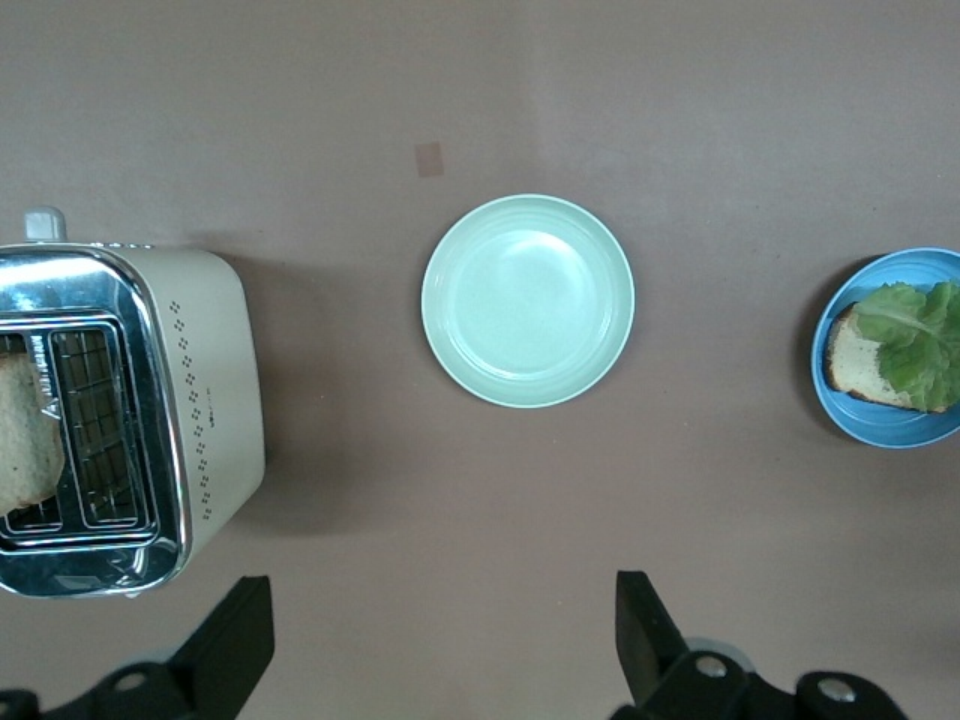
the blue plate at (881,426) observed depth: 58.6 cm
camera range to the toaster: 37.9 cm
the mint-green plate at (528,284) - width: 20.0 cm
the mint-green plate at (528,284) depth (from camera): 55.6 cm
